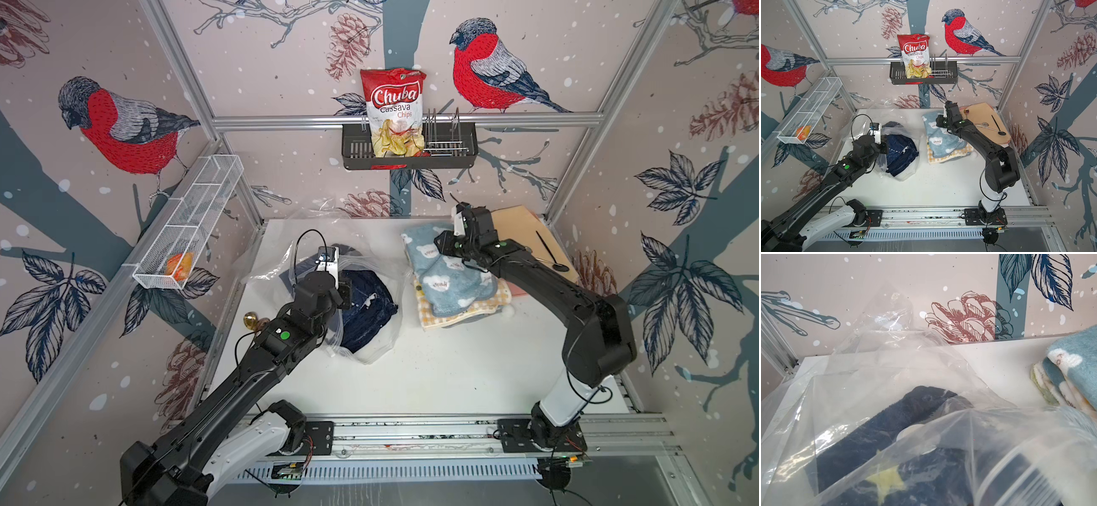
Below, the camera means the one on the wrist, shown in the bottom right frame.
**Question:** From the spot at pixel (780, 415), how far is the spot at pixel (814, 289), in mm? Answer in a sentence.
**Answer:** From the spot at pixel (780, 415) to the spot at pixel (814, 289) it is 260 mm.

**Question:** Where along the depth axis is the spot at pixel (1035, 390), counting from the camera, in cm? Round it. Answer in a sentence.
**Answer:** The camera sees the spot at pixel (1035, 390) at a depth of 43 cm.

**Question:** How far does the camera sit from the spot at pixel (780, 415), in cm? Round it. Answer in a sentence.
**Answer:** The spot at pixel (780, 415) has a depth from the camera of 50 cm.

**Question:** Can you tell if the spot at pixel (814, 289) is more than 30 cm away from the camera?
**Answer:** Yes.

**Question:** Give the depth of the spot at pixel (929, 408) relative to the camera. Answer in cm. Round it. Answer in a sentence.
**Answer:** The distance between the lens and the spot at pixel (929, 408) is 40 cm.

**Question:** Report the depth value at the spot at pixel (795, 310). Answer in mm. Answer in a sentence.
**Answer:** The z-distance from the camera to the spot at pixel (795, 310) is 579 mm.

